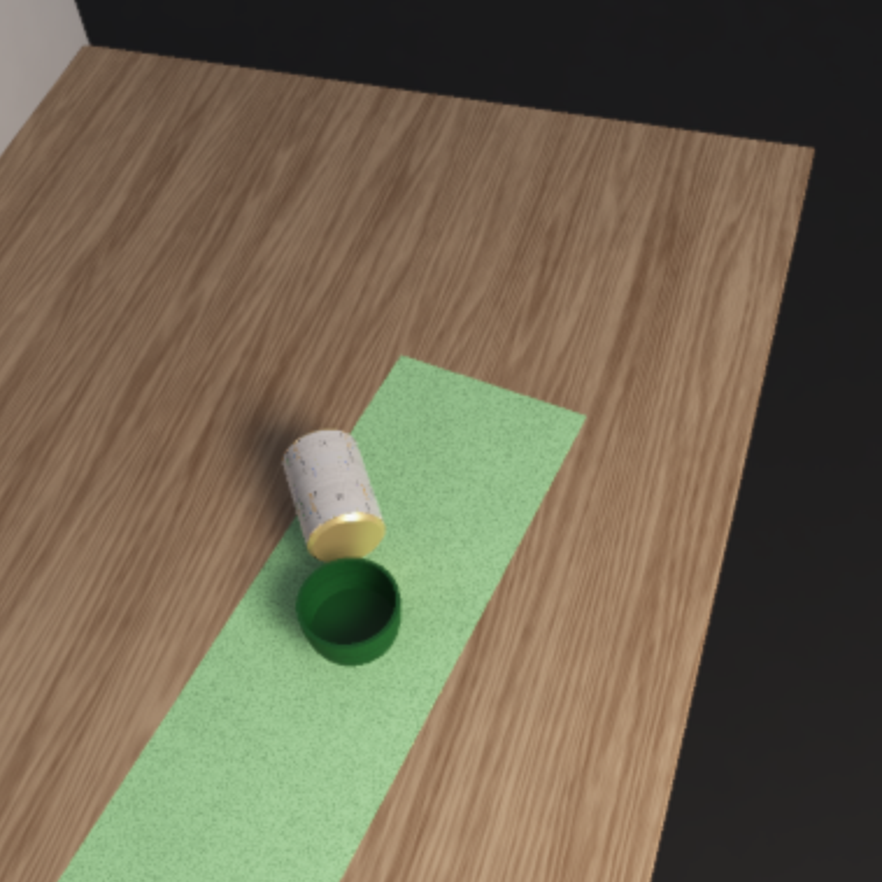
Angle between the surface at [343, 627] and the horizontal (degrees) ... 0
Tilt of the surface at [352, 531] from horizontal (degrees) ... 89
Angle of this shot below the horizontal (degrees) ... 52
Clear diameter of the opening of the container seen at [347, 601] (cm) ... 8.5
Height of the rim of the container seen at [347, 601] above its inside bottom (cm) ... 4.0
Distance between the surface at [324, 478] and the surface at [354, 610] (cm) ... 12.5
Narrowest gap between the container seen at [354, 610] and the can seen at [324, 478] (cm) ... 1.9
